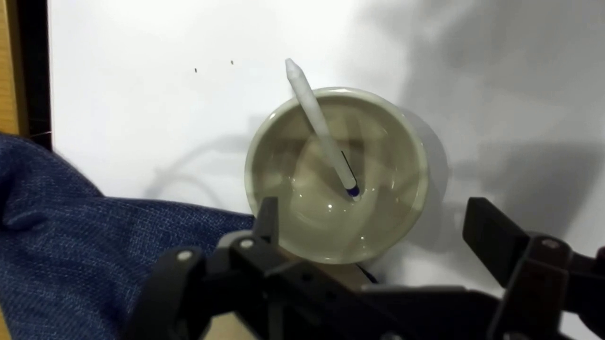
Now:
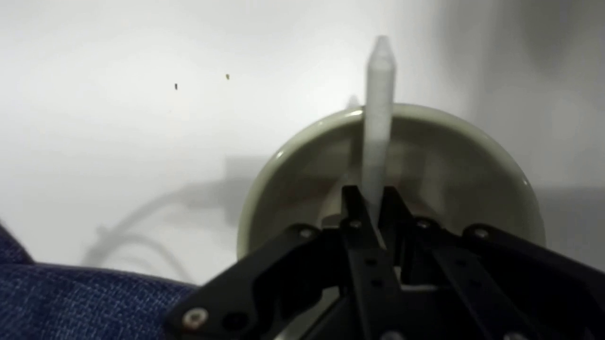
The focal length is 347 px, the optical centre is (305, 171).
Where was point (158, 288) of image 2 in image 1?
[193, 210]
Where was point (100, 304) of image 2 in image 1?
[156, 221]
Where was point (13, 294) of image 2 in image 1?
[98, 216]
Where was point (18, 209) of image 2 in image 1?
[91, 160]
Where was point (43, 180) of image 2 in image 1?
[107, 139]
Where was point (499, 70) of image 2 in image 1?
[420, 52]
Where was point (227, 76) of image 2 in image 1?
[231, 62]
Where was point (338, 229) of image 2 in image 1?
on the gripper
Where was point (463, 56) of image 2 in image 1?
[395, 43]
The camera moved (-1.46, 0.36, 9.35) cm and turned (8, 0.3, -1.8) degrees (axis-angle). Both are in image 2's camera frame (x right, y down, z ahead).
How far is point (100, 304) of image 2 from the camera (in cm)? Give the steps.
Match in image 1: (156, 221)
Lens distortion: small
With the camera's turn undone = (156, 221) rotated by (-8, -0.3, 1.8) degrees = (147, 267)
Parallax in x = 147 - 100 = 47 px
Pixels from centre = 147 - 305 = -158 px
Depth = (focal length * move right - pixels from centre * move ahead) / parallax = (347 * (-1.46) - (-158) * 9.35) / 47 = (-506.62 - (-1477.3)) / 47 = 970.68 / 47 = 20.7 cm
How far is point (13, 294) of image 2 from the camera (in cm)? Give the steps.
Match in image 1: (98, 216)
Lens distortion: small
With the camera's turn undone = (98, 216) rotated by (-8, -0.3, 1.8) degrees = (88, 260)
Parallax in x = 88 - 13 = 75 px
Pixels from centre = 88 - 305 = -217 px
Depth = (focal length * move right - pixels from centre * move ahead) / parallax = (347 * (-1.46) - (-217) * 9.35) / 75 = (-506.62 - (-2028.95)) / 75 = 1522.33 / 75 = 20.3 cm
